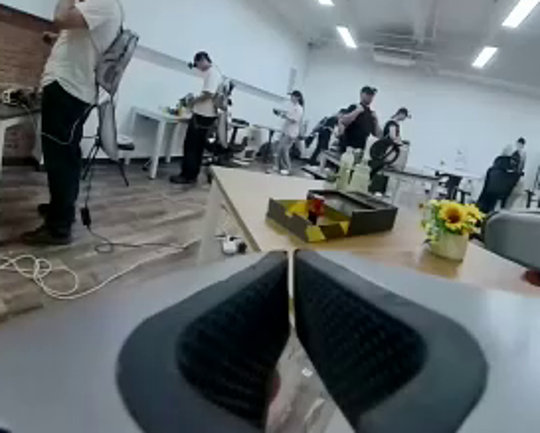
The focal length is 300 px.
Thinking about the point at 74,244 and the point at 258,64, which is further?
the point at 258,64

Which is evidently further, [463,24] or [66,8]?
[463,24]

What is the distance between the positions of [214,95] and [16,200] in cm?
223.3

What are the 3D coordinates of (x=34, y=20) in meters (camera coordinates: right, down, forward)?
(-2.202, -1.550, 1.931)

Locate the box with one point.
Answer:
(333, 216)

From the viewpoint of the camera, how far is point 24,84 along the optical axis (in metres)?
2.184

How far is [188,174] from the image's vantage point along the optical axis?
11.760ft

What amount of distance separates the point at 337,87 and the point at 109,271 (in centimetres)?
559.6

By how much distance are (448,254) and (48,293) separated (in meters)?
1.672

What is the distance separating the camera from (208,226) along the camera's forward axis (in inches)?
56.99

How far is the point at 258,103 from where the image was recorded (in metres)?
5.571

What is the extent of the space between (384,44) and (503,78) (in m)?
2.471

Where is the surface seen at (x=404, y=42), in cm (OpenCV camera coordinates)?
(273.6, -332.5, 490.5)

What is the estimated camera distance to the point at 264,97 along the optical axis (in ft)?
18.614

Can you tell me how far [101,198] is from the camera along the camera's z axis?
2529 millimetres

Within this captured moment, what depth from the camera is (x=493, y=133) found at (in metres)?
4.716

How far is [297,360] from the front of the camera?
4.693 ft

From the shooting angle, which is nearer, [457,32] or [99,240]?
[99,240]
